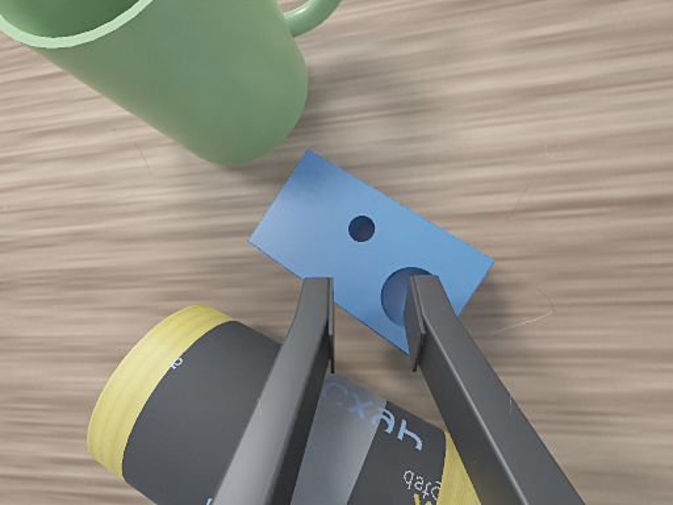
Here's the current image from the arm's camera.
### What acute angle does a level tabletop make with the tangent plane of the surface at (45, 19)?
~90 deg

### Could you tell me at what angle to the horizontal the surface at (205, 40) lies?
~90 deg

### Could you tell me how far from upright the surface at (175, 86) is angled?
~0 deg

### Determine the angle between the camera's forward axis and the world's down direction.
~14 deg

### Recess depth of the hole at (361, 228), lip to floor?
~1.8 cm

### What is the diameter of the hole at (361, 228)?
~1.1 cm

